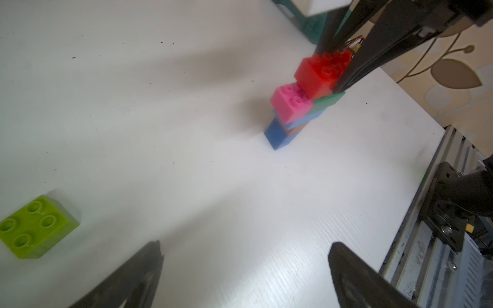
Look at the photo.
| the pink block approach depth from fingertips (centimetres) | 11.6 |
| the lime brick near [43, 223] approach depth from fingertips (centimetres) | 3.3 |
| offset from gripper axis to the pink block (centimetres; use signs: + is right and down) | 4.7, -5.1 |
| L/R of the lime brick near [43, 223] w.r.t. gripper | left |
